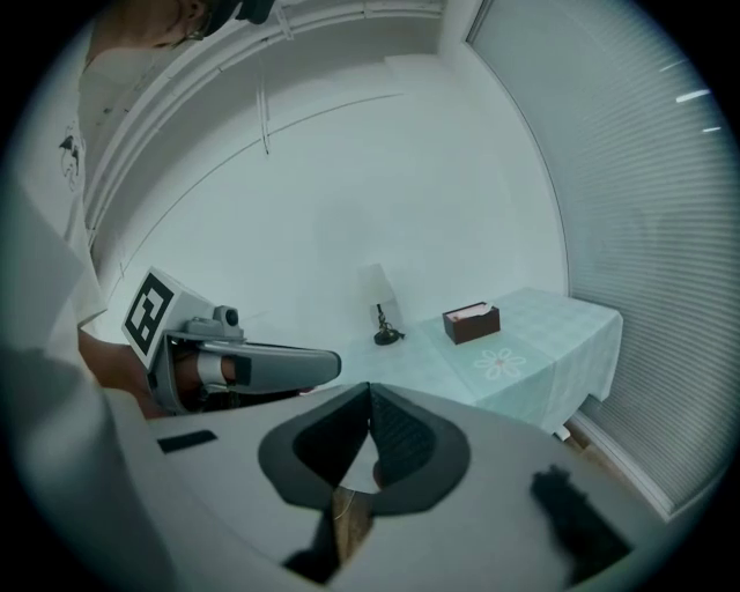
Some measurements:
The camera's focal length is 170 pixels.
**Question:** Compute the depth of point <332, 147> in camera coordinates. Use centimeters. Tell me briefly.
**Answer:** The distance between the lens and point <332, 147> is 78.7 centimeters.

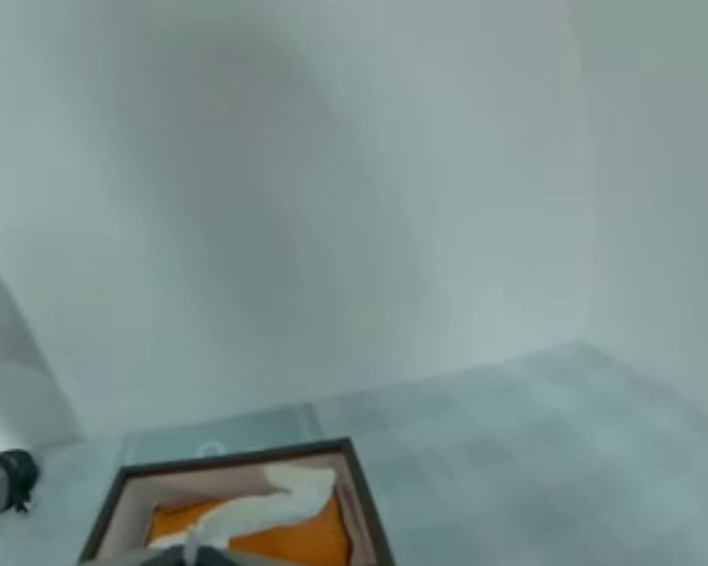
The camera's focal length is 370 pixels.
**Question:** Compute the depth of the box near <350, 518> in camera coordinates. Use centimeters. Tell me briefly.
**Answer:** The distance between the lens and the box near <350, 518> is 22.5 centimeters.

